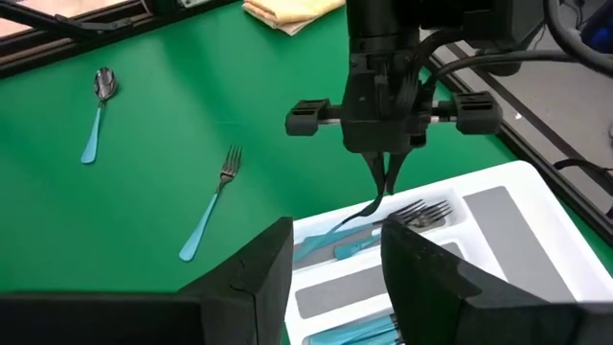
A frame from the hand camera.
Along the gripper's pointing direction, the fork at 370,213 lies ahead of the fingertips by 264 mm.
From the hand's current position, the fork at 370,213 is to the right.
